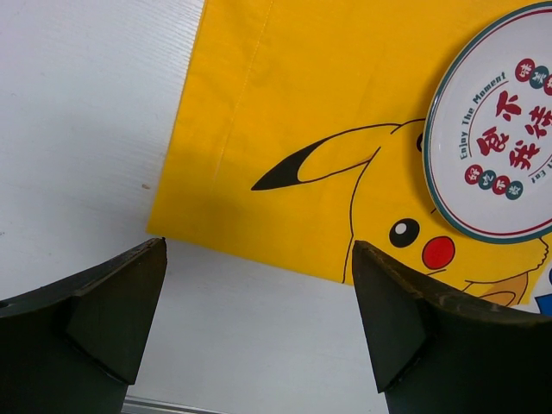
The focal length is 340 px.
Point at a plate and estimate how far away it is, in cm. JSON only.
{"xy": [487, 134], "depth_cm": 29.8}
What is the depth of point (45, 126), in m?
0.251
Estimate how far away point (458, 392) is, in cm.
6.9
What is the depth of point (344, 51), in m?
0.263
